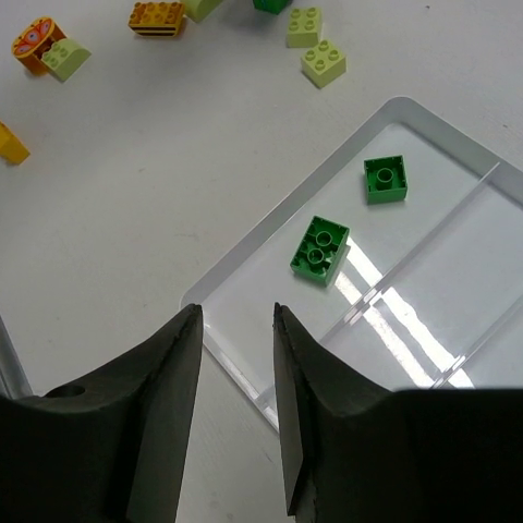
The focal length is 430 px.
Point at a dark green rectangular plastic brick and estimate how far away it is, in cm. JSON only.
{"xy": [318, 255], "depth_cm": 35.5}
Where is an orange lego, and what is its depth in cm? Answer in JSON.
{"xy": [151, 19], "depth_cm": 48.1}
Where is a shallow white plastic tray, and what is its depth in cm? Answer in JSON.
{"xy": [469, 282], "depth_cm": 33.4}
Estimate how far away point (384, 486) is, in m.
0.038
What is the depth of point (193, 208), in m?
0.415
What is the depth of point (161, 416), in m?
0.086
